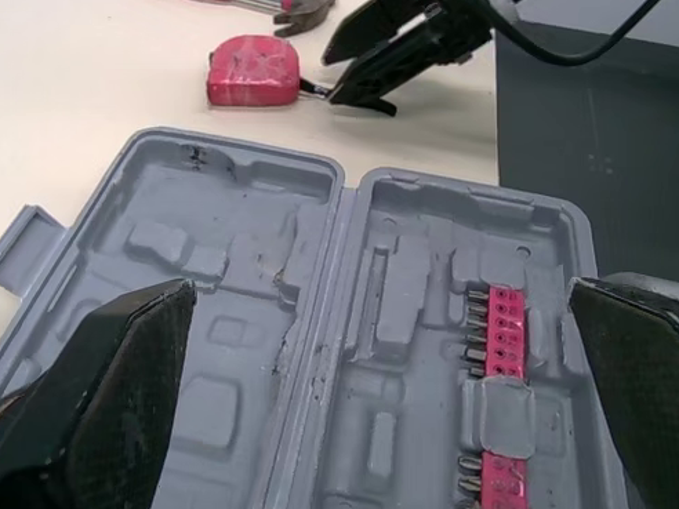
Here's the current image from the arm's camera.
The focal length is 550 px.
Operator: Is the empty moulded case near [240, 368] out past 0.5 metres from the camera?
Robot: No
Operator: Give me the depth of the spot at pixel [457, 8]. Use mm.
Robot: About 276 millimetres
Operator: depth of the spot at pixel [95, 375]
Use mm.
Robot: About 63 millimetres
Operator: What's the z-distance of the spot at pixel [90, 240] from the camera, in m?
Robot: About 0.259 metres
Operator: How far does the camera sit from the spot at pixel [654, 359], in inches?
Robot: About 3.0 inches
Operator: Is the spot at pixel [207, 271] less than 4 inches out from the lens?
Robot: No
